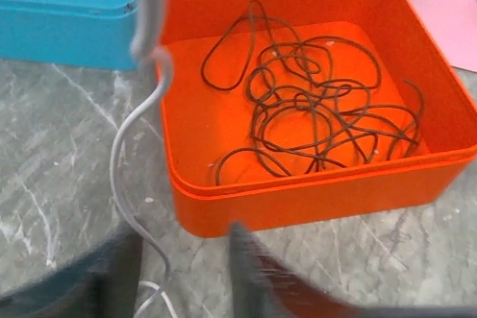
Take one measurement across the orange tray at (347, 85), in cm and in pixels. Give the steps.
Physical size ≈ 19.6 cm
Edges: (162, 113), (452, 70)
Apparent size = √((452 − 162)² + (113 − 70)²) = 293 px
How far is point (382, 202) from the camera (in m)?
0.257
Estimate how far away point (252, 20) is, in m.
0.347
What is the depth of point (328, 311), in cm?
7.2
